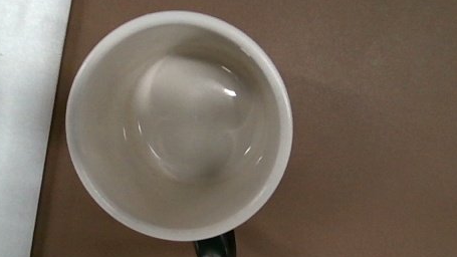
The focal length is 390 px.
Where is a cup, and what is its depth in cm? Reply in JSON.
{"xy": [181, 129], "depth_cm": 24.5}
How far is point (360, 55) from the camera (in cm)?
22.9
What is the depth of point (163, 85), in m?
0.240
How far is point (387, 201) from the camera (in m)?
0.247
